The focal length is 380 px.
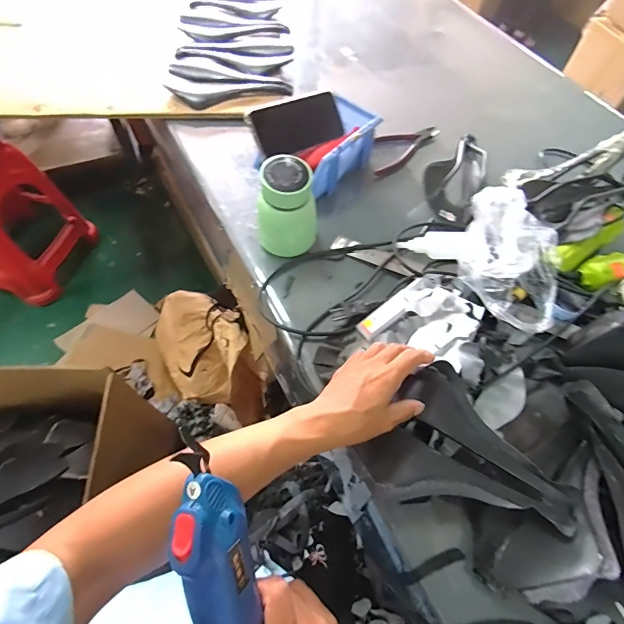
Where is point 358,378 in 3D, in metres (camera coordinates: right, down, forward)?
(0.044, 0.063, 0.361)

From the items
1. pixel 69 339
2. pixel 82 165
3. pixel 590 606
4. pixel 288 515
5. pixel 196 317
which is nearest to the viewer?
pixel 590 606

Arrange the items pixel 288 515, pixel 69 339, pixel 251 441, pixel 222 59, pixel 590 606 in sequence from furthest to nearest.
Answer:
pixel 69 339
pixel 222 59
pixel 288 515
pixel 590 606
pixel 251 441

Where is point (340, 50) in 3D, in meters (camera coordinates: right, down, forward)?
(0.064, -0.579, 0.849)

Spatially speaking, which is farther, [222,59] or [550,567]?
[222,59]

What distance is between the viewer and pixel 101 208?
1.735 meters

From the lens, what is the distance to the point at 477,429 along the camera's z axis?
40.4cm

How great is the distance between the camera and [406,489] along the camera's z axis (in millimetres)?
380

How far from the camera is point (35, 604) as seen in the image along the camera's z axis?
0.229 meters

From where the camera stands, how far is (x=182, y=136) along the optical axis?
71.1 cm

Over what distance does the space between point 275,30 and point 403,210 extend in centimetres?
52.5

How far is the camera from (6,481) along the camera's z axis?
64.2 centimetres

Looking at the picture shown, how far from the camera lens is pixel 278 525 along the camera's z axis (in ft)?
1.760

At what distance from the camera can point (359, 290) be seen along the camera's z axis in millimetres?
522

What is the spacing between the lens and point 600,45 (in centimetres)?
148.5

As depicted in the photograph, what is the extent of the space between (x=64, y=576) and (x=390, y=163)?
661mm

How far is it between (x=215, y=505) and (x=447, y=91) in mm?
878

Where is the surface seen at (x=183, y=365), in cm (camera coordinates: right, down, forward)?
(-39.9, 16.9, 119.3)

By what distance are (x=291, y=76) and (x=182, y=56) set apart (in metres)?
0.222

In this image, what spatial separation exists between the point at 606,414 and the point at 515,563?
19.4 centimetres

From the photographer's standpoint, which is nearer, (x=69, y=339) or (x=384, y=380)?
(x=384, y=380)

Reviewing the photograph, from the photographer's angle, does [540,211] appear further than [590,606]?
Yes

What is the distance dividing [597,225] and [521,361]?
234 millimetres
